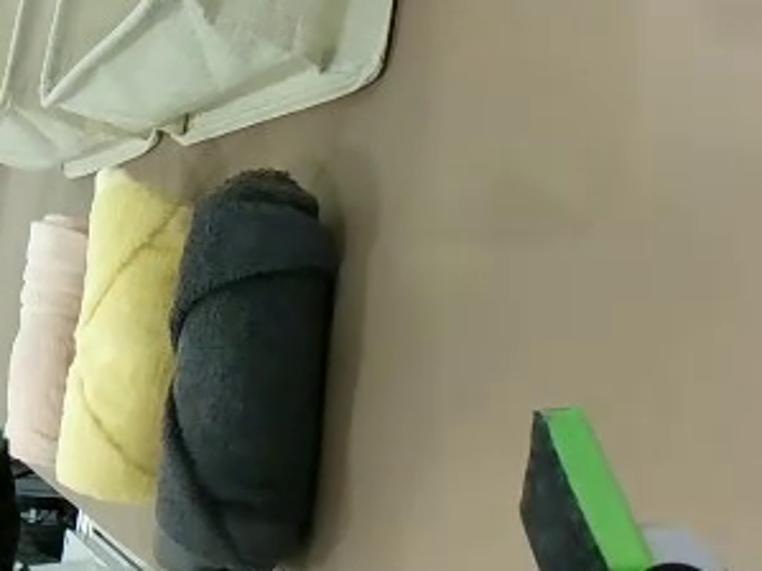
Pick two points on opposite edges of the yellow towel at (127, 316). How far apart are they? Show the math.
True span ≈ 21.4 cm
Edge pixels: (101, 499), (146, 189)
Span in pixels = √((146 − 101)² + (499 − 189)²) = 313 px
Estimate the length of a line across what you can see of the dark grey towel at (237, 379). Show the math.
True span ≈ 7.6 cm
Edge pixels: (173, 373), (321, 387)
Span in pixels = √((321 − 173)² + (387 − 373)²) = 149 px
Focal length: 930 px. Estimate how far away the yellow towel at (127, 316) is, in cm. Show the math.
Depth = focal length × true span ÷ span in pixels = 930 × 21.4 ÷ 313 = 63.6 cm
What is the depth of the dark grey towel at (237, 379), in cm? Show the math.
Depth = focal length × true span ÷ span in pixels = 930 × 7.6 ÷ 149 = 47.4 cm
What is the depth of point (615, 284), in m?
0.33
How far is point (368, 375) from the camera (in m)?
0.46
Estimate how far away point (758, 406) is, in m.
0.27
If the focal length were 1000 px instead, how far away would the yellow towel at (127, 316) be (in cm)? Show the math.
Depth = focal length × true span ÷ span in pixels = 1000 × 21.4 ÷ 313 = 68.4 cm
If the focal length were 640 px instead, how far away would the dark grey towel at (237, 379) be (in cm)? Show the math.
Depth = focal length × true span ÷ span in pixels = 640 × 7.6 ÷ 149 = 32.6 cm
